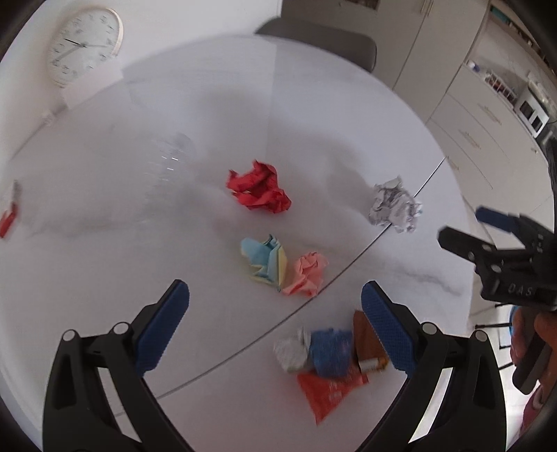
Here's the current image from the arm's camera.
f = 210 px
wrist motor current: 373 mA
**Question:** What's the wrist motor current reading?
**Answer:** The wrist motor current is 373 mA.

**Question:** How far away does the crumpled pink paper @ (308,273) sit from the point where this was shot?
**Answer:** Around 19.4 centimeters.

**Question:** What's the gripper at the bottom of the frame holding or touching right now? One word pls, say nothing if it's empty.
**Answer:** Nothing

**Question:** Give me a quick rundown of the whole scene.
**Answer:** A pale round table has several small crumpled scraps on it in red, pink, blue, brown and silver-white. Black gripper parts with blue-grey tips reach in from the bottom, and another similar black gripper is at the right with a hand beside it. A clock, a dark chair back and white cabinets are around the table.

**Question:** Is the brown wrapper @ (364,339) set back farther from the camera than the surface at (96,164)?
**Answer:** No.

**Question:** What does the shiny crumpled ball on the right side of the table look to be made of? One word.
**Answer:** Foil

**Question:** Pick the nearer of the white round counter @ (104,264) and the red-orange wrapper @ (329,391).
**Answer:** The red-orange wrapper.

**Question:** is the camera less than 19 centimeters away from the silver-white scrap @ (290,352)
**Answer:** Yes.

